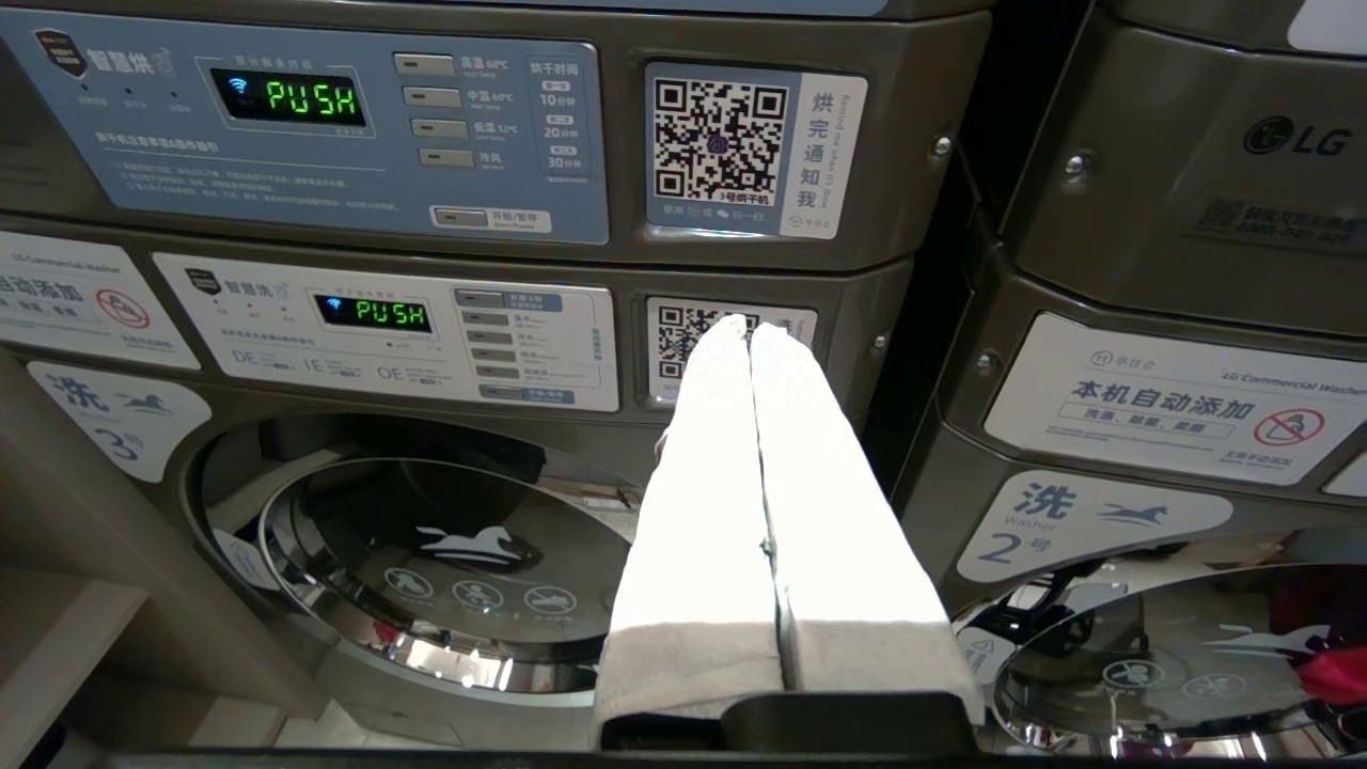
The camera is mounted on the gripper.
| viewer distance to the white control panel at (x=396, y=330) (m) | 0.447 |
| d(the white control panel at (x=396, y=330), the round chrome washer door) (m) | 0.328 |
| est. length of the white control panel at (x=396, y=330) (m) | 0.285 |
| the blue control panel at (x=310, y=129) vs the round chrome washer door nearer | blue control panel |
